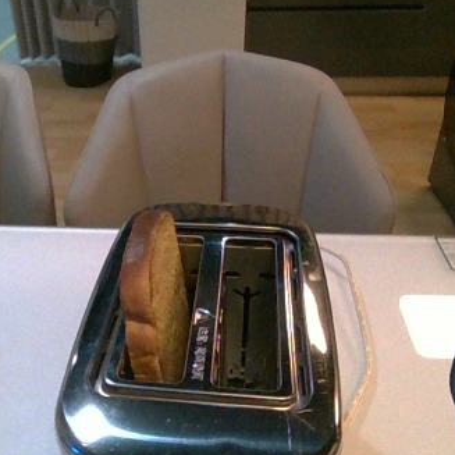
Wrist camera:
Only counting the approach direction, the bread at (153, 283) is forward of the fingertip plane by 186 mm.
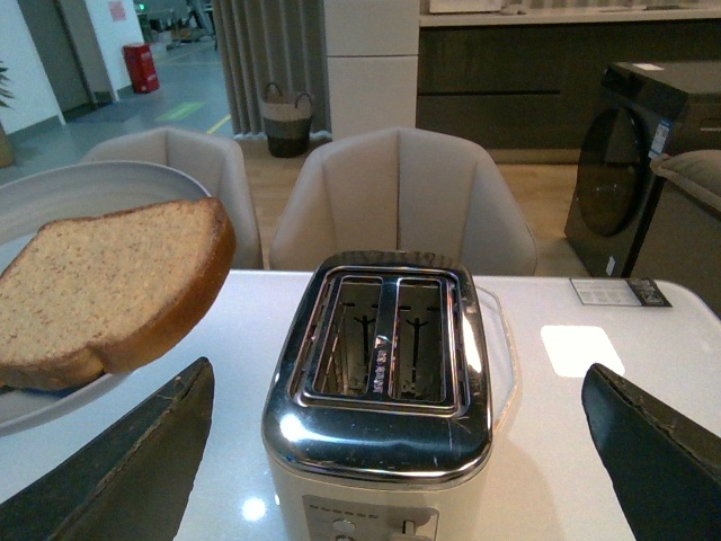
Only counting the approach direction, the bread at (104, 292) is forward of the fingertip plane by 112 mm.
